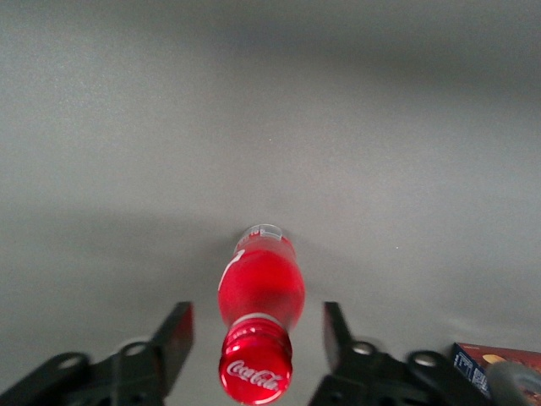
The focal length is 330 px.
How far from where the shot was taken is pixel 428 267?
29.9cm

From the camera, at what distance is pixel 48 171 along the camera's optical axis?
277mm

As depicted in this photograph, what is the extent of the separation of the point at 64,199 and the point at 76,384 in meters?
0.229

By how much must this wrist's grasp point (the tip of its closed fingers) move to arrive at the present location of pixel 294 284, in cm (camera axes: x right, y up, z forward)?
(2.1, 0.8, 2.8)

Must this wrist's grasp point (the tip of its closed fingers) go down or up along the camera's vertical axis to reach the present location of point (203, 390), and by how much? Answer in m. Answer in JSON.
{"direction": "down", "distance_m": 0.119}

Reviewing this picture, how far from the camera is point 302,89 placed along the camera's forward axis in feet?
0.917

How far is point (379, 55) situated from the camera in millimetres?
279

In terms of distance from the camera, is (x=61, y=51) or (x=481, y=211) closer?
(x=61, y=51)

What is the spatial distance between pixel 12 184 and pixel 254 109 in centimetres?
21.8

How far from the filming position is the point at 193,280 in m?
0.291

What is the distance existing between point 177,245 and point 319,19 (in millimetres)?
230

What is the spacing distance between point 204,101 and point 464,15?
236 millimetres

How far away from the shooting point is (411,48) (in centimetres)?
27.9

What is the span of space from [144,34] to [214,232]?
17.6cm

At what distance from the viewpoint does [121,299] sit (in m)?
0.291

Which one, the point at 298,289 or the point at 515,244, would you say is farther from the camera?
the point at 515,244

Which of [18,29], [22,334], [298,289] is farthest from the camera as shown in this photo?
[22,334]

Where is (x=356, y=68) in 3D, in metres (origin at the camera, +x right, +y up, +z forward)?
(0.071, 0.117, 0.279)

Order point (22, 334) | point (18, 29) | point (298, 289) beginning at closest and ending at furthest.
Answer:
point (298, 289), point (18, 29), point (22, 334)

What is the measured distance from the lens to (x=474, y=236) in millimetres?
297

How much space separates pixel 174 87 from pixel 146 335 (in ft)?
0.727

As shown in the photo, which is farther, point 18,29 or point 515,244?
point 515,244

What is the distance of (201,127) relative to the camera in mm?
279

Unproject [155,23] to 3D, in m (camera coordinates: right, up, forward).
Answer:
(-0.098, 0.150, 0.268)

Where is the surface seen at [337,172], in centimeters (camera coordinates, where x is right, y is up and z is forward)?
(5.6, 2.7, 28.8)

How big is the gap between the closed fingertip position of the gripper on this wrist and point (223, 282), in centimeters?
4.1

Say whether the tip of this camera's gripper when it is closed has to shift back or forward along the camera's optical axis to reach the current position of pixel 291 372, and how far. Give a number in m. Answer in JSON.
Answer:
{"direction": "back", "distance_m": 0.030}
